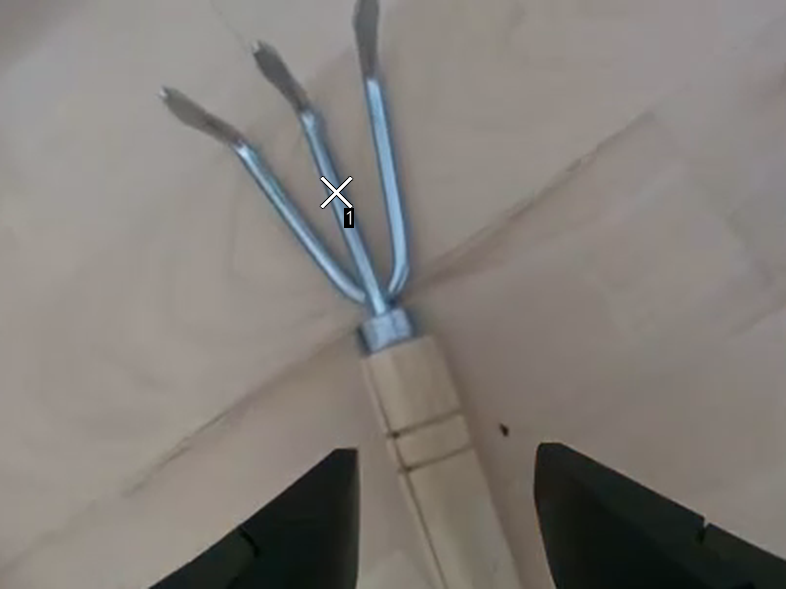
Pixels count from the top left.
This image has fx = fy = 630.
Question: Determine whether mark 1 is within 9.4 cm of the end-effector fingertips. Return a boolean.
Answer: True

